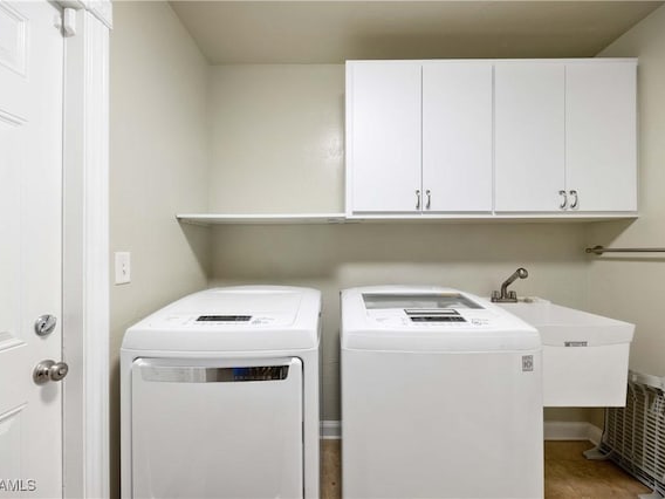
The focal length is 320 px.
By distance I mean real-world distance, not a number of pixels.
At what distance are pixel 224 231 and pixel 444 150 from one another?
4.56 feet

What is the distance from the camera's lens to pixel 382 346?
1.13 metres

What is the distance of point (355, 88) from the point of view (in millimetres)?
1630

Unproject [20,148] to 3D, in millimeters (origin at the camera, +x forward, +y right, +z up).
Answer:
(883, -872, 283)

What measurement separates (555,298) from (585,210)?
66 cm

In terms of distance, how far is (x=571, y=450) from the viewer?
6.26 feet

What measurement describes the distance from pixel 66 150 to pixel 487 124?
1.78 meters

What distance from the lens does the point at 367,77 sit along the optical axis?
1629mm

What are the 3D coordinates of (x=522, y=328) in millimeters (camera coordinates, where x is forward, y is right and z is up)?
(1153, 679, -282)

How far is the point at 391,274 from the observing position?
2.06 meters

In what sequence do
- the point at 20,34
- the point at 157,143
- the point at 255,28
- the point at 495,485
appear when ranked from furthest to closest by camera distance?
the point at 255,28
the point at 157,143
the point at 495,485
the point at 20,34

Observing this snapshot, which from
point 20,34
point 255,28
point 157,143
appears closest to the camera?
point 20,34

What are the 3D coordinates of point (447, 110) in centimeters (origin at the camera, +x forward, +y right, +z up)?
(163, 58, 70)

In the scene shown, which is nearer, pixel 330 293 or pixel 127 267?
pixel 127 267

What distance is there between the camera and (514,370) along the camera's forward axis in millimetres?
1120

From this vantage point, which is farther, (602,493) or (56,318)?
(602,493)

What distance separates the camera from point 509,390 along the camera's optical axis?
1.12 m

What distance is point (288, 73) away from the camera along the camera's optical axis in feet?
6.69

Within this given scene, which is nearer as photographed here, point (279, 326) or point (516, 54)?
point (279, 326)

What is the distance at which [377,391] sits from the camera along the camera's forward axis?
1.12 metres

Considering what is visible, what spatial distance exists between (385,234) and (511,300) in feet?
2.69

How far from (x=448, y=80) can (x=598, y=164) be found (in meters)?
0.87

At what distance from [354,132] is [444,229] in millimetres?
868
